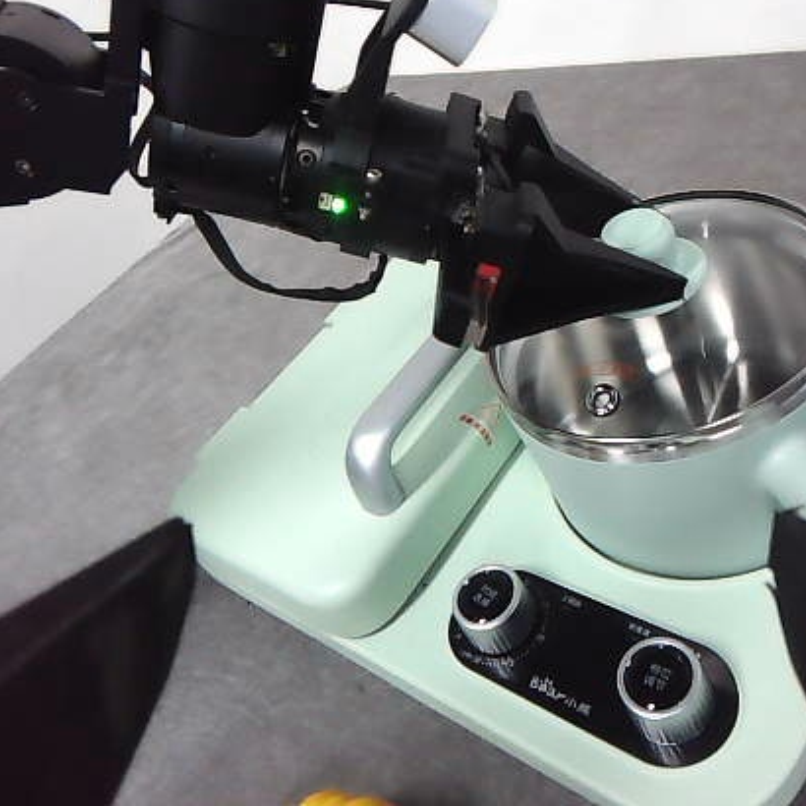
Which is nearer to the fingertips of the gripper, the lid located at (761, 284) or the steamer located at (683, 492)?
the steamer
